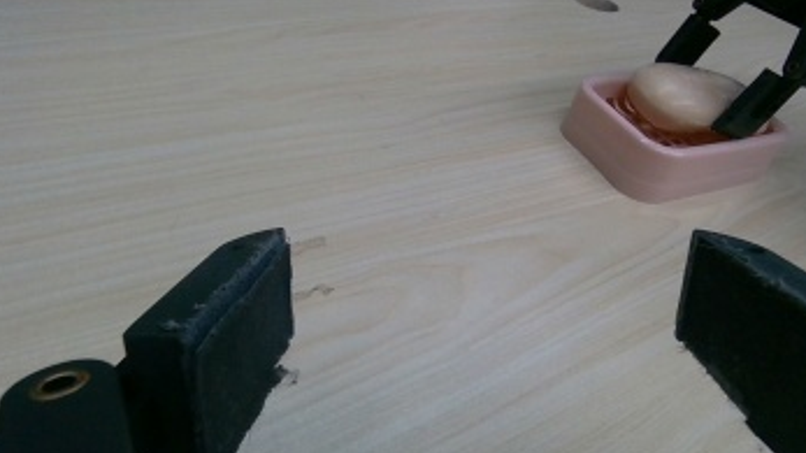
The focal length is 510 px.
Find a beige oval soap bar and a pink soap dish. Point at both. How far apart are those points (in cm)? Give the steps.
Beige oval soap bar: at (679, 94), depth ≈ 28.8 cm
Pink soap dish: at (660, 168), depth ≈ 27.4 cm
Gap in the image plane ≈ 4.7 cm
Depth gap = 28.8 − 27.4 = 1.4 cm
Total distance = √(gap in the image plane² + depth gap²) = √(4.7² + 1.4²) = 4.9 cm
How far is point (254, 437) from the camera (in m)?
0.161
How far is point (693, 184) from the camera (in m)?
0.291
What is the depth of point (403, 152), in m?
0.282
